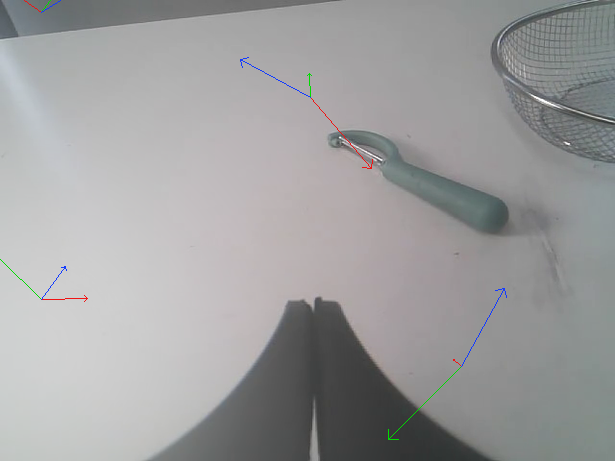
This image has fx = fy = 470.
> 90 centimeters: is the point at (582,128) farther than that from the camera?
no
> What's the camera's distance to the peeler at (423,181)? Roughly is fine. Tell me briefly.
Estimated at 33 centimeters.
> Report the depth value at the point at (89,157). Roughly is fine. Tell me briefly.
About 41 centimeters from the camera.
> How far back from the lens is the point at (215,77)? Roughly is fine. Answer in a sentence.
The point at (215,77) sits about 52 centimeters away.
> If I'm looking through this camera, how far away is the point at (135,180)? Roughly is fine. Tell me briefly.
Estimated at 38 centimeters.
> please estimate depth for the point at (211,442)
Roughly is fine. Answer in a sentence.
I'd say 6 centimeters.
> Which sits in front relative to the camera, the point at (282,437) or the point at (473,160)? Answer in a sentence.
That's the point at (282,437).
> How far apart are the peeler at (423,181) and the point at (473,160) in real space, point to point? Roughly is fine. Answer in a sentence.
They're about 6 centimeters apart.
